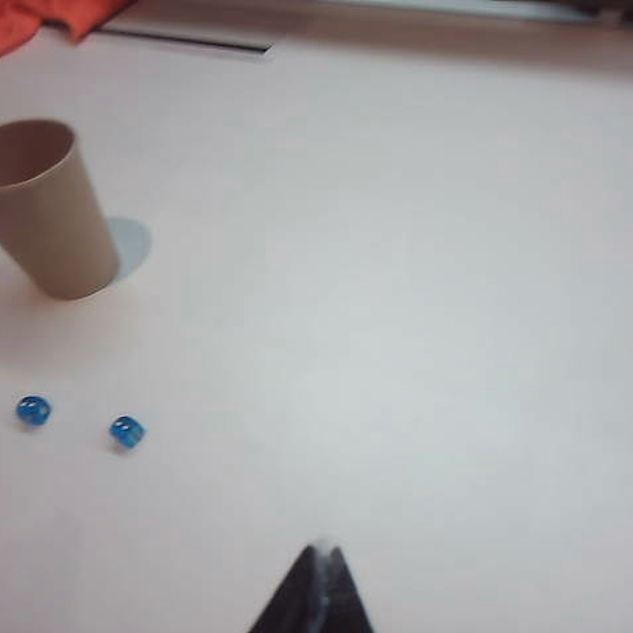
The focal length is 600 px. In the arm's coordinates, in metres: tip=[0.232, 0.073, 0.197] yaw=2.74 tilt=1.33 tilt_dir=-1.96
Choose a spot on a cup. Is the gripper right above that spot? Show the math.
Cup: pixel (34, 209)
Going straight down, the gripper lands: below the image
Offset right in the image ~ -0.188 m
Offset up in the image ~ 0.225 m
Image right, in the arm's axes = (cos(yaw), sin(yaw)) = (cos(2.74), sin(2.74)) = (-0.920, 0.391)
Image up, in the arm's axes = (-sin(yaw), cos(yaw)) = (-0.391, -0.920)
Move = offset right * image right + offset up * image up = -0.188 * (-0.920, 0.391) + 0.225 * (-0.391, -0.920) = (0.085, -0.281) m
New position = tip + move = (0.232, 0.073) + (0.085, -0.281) = (0.317, -0.208) m
Distance to move = sqrt(0.085**2 + (-0.281)**2) = 0.294 m
Lined up (within 0.02 m)? 0.294 >= 0.02, so no
